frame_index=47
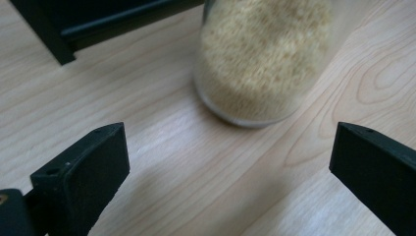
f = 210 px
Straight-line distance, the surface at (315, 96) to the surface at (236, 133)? 83 mm
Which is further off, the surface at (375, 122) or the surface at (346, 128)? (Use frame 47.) The surface at (375, 122)
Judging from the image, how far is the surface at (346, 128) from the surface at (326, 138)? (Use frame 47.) 100 mm
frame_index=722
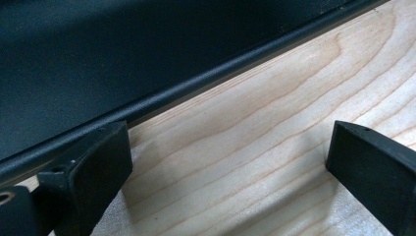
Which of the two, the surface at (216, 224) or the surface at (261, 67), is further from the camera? The surface at (261, 67)
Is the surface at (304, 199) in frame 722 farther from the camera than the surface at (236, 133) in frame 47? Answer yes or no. No
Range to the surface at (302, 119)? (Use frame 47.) 181 mm
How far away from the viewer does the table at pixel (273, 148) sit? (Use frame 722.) 126 mm
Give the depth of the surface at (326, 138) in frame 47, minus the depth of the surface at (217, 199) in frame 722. 58 mm
